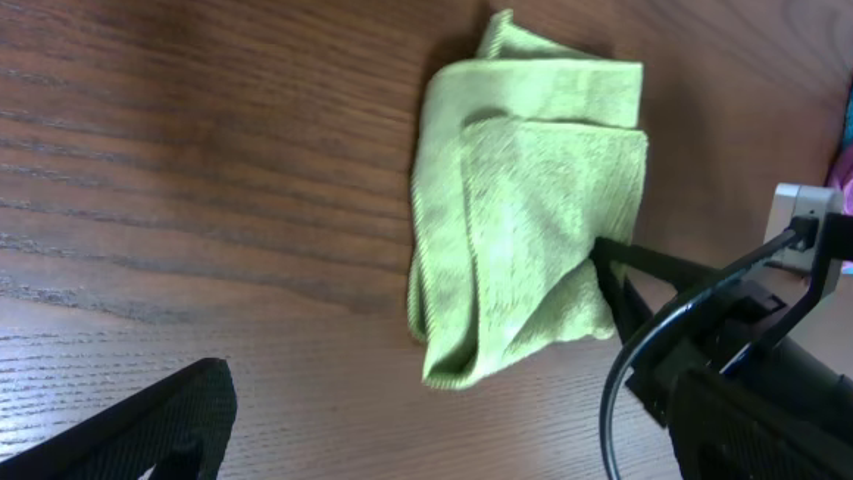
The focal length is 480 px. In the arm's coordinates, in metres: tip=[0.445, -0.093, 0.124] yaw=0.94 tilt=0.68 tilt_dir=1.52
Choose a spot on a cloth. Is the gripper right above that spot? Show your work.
Cloth: pixel (528, 168)
Spot straight below the gripper: (271, 265)
Gap right in the picture ≈ 0.132 m
Gap up in the picture ≈ 0.042 m
Picture right, in the arm's axes = (cos(yaw), sin(yaw)) = (cos(0.94), sin(0.94)) = (0.590, 0.808)
Picture up, in the arm's axes = (-sin(yaw), cos(yaw)) = (-0.808, 0.590)
Move = gap right * picture right + gap up * picture up = 0.132 * (0.590, 0.808) + 0.042 * (-0.808, 0.590) = (0.044, 0.131) m
Target = tip + move = (0.445, -0.093) + (0.044, 0.131) = (0.489, 0.038) m
Distance to move = sqrt(0.044^2 + 0.131^2) = 0.138 m
Lined up (within 0.02 m)? 0.138 >= 0.02, so no
